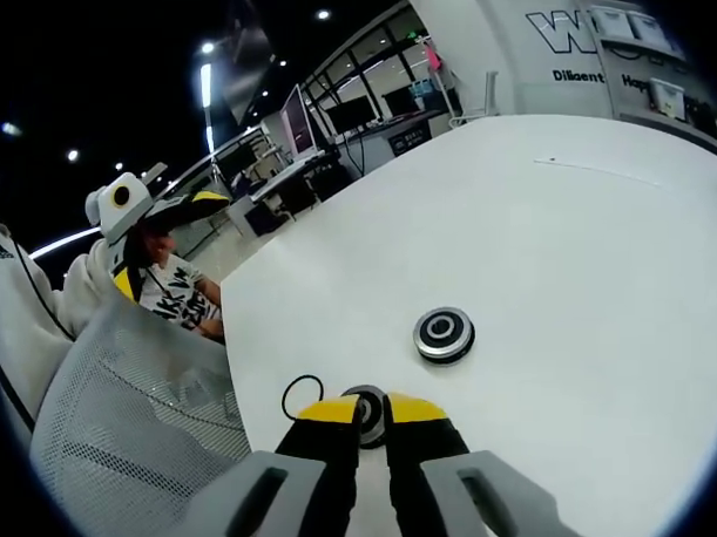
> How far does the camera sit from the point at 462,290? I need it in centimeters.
The point at 462,290 sits about 20.0 centimeters away.
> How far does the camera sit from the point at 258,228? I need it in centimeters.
The point at 258,228 sits about 386.5 centimeters away.
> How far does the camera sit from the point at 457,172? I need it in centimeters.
The point at 457,172 sits about 41.8 centimeters away.
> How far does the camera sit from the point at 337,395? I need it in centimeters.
The point at 337,395 sits about 17.1 centimeters away.
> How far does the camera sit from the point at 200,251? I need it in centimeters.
The point at 200,251 sits about 433.0 centimeters away.
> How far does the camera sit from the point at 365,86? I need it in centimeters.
The point at 365,86 sits about 352.4 centimeters away.
